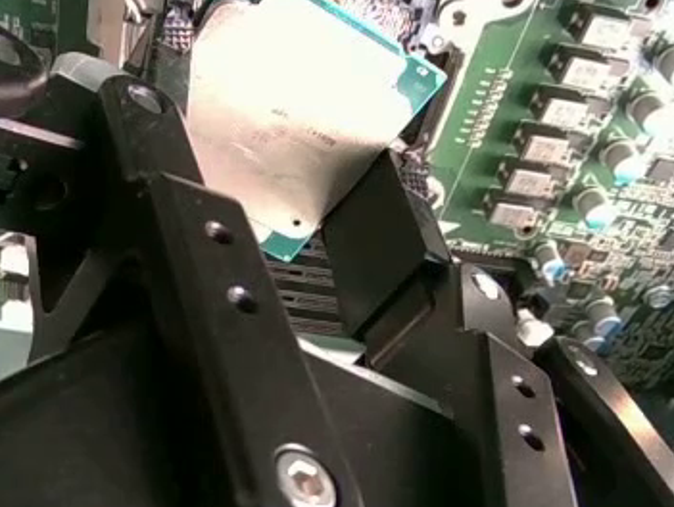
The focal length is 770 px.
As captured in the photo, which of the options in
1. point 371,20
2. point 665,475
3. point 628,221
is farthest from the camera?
point 628,221

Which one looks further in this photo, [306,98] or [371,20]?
[371,20]

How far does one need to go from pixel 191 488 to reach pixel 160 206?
3.8 centimetres

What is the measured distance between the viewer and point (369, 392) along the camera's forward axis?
95 mm

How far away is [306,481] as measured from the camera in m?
0.068

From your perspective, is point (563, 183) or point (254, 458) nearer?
point (254, 458)

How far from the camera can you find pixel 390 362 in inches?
5.00

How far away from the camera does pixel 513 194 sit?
0.209 meters

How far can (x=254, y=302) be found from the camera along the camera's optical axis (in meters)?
0.087

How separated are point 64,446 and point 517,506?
4.8 cm

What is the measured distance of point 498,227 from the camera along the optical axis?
22.2cm

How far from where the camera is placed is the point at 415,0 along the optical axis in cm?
17.5

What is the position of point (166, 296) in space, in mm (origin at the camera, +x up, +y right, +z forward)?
(-5, -19, 84)

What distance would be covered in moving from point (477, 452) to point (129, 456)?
43 mm

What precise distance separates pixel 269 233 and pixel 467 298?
5.4 centimetres

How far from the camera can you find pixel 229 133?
150 millimetres

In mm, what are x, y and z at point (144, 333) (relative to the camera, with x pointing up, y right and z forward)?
(-9, -21, 83)

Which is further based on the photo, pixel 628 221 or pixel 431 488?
pixel 628 221

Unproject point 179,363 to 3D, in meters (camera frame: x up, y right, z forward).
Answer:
(-0.011, -0.016, 0.077)

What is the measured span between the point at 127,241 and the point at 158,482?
3.9 centimetres

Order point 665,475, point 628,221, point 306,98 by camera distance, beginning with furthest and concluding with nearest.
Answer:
1. point 628,221
2. point 306,98
3. point 665,475

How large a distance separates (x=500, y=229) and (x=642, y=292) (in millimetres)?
54

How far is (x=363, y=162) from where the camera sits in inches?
6.31
